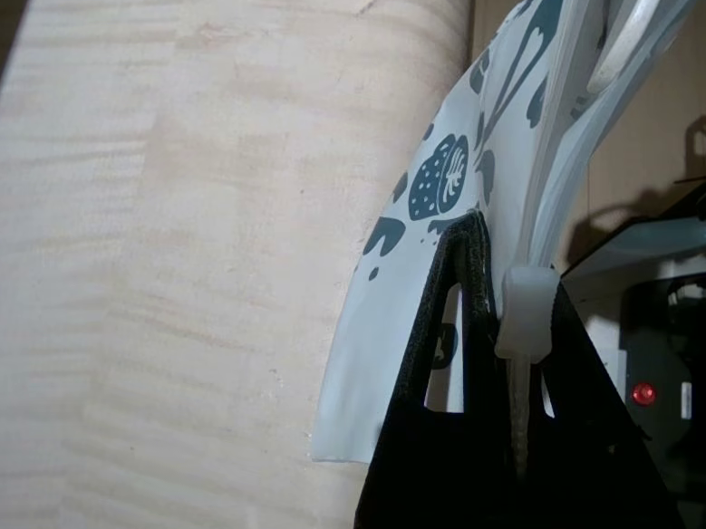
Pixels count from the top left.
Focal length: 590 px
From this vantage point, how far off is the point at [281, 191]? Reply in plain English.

The point at [281, 191] has a depth from the camera of 0.251 m.

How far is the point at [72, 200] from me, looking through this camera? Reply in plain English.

The z-distance from the camera to the point at [72, 200] is 0.270 m.

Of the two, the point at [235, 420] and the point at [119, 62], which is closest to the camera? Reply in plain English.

Of the point at [235, 420] and the point at [119, 62], nearest the camera position is the point at [235, 420].

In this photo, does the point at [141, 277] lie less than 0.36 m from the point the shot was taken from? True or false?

true

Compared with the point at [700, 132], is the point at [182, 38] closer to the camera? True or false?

true

